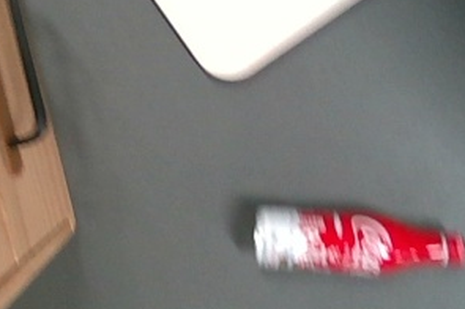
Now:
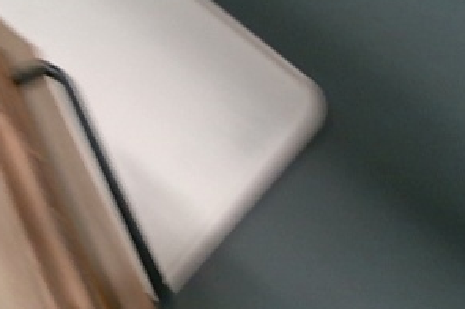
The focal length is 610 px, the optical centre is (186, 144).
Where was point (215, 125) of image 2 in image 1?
out of view
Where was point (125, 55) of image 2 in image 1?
out of view
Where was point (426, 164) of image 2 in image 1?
out of view
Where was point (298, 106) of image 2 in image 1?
out of view
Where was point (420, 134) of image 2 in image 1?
out of view
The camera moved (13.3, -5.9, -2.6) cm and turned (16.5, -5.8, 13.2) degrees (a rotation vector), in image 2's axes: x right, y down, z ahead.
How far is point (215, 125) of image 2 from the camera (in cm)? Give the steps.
Match in image 1: out of view, so can't triangulate
Estimated depth ≈ 60.3 cm
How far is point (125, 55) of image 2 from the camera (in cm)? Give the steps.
Match in image 1: out of view, so can't triangulate
Estimated depth ≈ 62.7 cm
